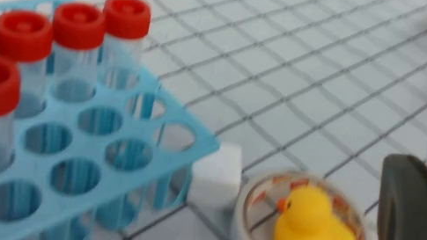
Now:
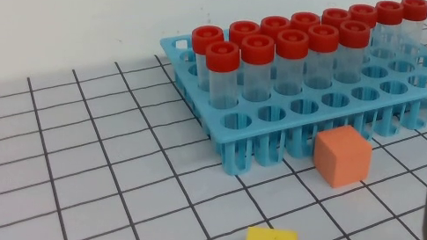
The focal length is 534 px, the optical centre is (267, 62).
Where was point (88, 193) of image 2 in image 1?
out of view
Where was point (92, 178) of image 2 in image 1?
out of view
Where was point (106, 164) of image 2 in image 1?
out of view
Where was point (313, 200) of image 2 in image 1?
out of view
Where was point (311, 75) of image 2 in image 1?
out of view
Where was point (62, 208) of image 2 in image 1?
out of view
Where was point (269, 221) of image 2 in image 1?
out of view
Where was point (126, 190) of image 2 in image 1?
out of view
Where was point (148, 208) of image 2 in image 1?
out of view
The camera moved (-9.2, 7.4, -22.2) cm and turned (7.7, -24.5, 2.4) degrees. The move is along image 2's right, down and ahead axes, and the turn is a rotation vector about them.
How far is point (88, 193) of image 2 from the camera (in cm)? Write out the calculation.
Same point in image 1: out of view, so can't triangulate
Depth ≈ 42.0 cm
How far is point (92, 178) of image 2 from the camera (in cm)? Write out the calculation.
Same point in image 1: out of view, so can't triangulate
Depth ≈ 43.5 cm
